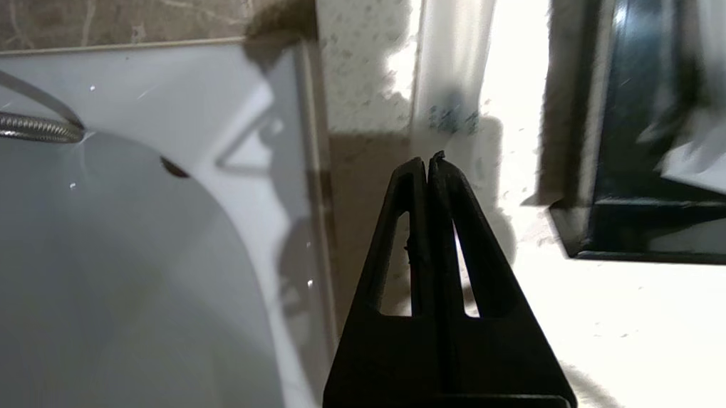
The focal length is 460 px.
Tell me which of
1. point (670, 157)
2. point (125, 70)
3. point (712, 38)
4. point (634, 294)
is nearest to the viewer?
point (712, 38)

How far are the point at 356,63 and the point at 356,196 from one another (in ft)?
0.20

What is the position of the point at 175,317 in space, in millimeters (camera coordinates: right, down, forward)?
(-409, 247, 1034)

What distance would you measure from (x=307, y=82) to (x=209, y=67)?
98 millimetres

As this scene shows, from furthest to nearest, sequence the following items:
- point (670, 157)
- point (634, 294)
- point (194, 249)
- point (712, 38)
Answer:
1. point (194, 249)
2. point (634, 294)
3. point (670, 157)
4. point (712, 38)

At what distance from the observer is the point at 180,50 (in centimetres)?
45.4

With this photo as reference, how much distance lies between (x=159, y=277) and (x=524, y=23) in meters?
1.01

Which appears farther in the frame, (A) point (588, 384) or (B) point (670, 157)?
(A) point (588, 384)

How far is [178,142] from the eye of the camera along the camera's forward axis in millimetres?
484

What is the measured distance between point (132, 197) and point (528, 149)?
3.206ft

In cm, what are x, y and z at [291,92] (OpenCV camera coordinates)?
(-6.8, -10.8, 44.6)

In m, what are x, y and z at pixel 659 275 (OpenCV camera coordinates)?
(0.140, 0.034, 0.210)

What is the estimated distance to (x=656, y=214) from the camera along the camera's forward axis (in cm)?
18.5

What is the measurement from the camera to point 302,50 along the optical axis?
436 mm

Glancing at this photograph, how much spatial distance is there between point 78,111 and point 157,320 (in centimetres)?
67.3

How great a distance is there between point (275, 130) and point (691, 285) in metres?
0.37

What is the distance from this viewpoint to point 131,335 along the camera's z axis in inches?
41.58

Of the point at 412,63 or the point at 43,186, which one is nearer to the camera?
the point at 412,63

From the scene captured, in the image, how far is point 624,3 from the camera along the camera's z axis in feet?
0.53

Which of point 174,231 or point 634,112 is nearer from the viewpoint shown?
point 634,112

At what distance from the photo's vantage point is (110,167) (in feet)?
3.25

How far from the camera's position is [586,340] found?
8.96 inches

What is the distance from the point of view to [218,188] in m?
0.49
